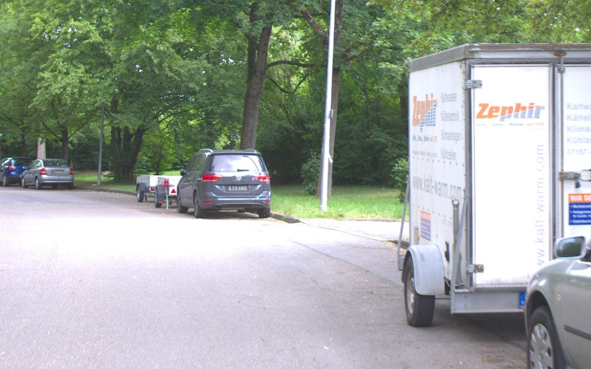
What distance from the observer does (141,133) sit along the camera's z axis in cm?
5872

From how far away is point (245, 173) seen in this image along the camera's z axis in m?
28.1

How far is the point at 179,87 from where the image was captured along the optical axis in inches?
2118

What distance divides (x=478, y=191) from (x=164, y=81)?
4295 centimetres

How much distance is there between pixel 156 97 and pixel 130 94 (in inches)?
56.2

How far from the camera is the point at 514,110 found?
9489 millimetres

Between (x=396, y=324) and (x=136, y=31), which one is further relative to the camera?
(x=136, y=31)

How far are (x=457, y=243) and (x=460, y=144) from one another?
859mm

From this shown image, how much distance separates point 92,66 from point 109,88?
159 cm

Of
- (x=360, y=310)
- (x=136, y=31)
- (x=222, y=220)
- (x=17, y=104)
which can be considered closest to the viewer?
(x=360, y=310)

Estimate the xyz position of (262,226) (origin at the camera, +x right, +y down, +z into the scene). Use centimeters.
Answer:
(-64, 82, 2403)

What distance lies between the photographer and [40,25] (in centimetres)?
5686

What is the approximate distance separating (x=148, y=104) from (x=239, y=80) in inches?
164

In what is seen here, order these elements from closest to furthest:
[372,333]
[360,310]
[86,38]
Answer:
[372,333]
[360,310]
[86,38]

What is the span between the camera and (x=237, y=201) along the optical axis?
2818 centimetres

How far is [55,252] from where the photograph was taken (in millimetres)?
17366

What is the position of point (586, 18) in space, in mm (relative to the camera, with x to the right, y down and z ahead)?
(4453, -2518, 18672)

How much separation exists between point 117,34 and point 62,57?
2.59 m

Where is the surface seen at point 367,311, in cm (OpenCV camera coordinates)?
(68, 120, 1166)

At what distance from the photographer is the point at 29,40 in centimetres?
5720

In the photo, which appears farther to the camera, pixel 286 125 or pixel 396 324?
pixel 286 125

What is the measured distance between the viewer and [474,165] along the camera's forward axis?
9605 millimetres
